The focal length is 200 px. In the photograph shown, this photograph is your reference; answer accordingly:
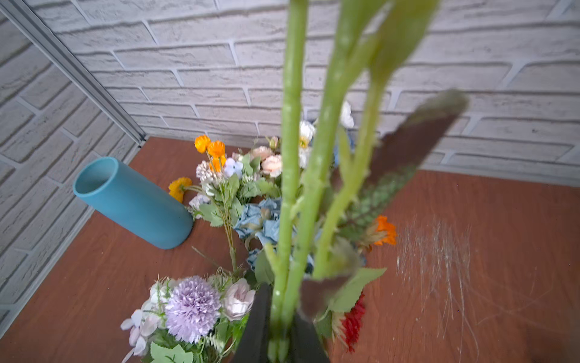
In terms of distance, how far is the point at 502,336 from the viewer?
11.77 inches

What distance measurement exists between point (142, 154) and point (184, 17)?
0.452 m

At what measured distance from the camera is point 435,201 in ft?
1.369

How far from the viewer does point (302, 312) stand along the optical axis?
0.239 feet

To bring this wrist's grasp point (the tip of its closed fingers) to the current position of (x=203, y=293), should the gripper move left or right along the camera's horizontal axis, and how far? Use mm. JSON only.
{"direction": "left", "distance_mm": 95}

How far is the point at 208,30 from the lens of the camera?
338 mm

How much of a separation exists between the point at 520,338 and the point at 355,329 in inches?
9.06

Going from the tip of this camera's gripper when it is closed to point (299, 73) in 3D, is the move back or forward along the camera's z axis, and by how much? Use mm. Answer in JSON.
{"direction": "back", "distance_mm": 38}

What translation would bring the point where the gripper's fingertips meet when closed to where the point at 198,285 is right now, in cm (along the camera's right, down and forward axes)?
(-10.4, 7.6, 16.3)

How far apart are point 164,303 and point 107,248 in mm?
349

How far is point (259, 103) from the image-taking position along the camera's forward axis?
1.442 ft

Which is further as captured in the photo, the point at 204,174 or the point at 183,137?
the point at 183,137

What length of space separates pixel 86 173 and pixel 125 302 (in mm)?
262

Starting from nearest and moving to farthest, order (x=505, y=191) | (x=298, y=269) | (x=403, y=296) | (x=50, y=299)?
(x=298, y=269)
(x=403, y=296)
(x=505, y=191)
(x=50, y=299)

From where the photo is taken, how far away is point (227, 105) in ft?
1.517

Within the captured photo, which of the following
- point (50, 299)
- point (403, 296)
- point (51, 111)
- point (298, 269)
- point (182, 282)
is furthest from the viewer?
point (51, 111)

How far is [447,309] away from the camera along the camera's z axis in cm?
32.6

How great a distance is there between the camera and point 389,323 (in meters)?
0.329

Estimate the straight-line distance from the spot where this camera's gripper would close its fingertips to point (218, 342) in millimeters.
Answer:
231

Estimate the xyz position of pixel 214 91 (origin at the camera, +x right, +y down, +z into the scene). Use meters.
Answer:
(-0.141, -0.174, 0.441)

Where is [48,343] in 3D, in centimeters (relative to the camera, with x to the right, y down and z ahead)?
(-46.6, 31.1, 40.9)

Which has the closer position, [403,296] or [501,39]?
[501,39]

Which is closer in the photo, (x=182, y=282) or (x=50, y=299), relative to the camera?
(x=182, y=282)

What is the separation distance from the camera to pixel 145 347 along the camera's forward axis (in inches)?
10.14

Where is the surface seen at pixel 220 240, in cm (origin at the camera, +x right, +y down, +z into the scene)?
(-13.2, 12.9, 45.3)

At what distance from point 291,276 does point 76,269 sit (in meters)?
0.656

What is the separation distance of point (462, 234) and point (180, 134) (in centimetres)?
70.2
